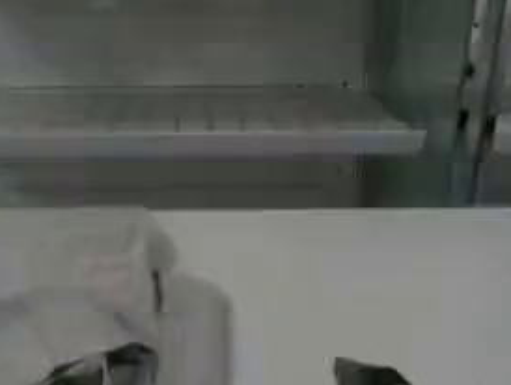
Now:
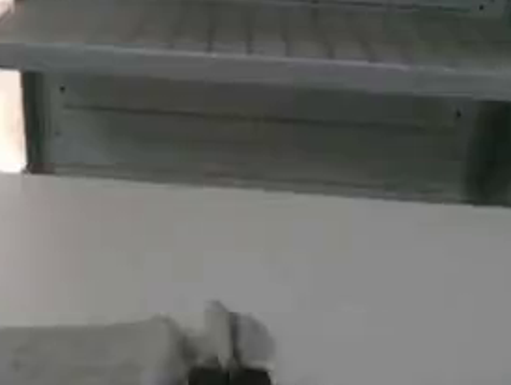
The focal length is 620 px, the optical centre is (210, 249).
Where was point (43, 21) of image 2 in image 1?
out of view
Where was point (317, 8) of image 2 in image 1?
[207, 93]
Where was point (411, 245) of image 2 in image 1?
[185, 228]
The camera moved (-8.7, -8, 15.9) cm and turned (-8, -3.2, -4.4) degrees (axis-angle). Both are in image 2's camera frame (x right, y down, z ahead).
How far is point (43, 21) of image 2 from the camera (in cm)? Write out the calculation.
In image 1: out of view, so can't triangulate
Depth ≈ 92.4 cm
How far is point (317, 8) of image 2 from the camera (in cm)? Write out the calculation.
In image 1: (207, 93)
Lens distortion: small
Corrected for the turn = (207, 93) rotated by (8, 3.2, 4.4) degrees = (258, -2)
Disparity in x = 258 − 317 = -59 px
Pixels from centre = 258 − 210 = 48 px
Depth = (focal length × move right − pixels from centre × move ahead) ÷ disparity = (620 × (-8.7) − 48 × 15.9) ÷ (-59) = (-5394 − 763.2) ÷ (-59) = -6157.2 ÷ (-59) = 104.4 cm
